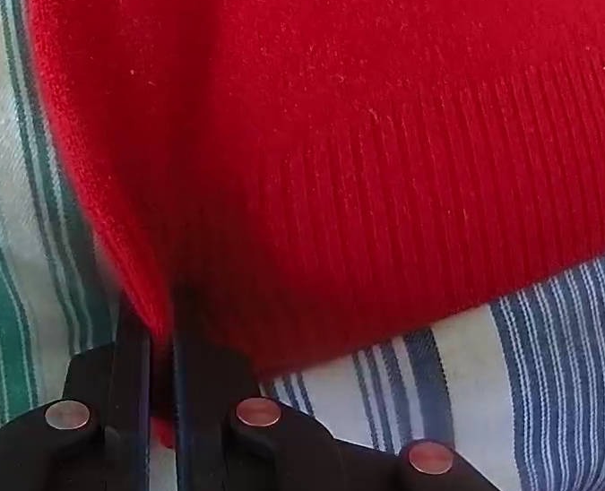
Which is farther out, pixel (83, 477) or pixel (62, 59)? Answer: pixel (62, 59)
Which is farther out, pixel (10, 162) or pixel (500, 452)? Answer: pixel (500, 452)
So how far away from us is pixel (45, 222) in this picture in mm? Answer: 90mm
Can you estimate how far pixel (500, 452) is from pixel (45, 222) in mm? Answer: 106mm
At what distance from the camera does pixel (204, 99) appear in mm? Answer: 98mm
Depth estimate for pixel (31, 30), please. (in mm) Answer: 88mm
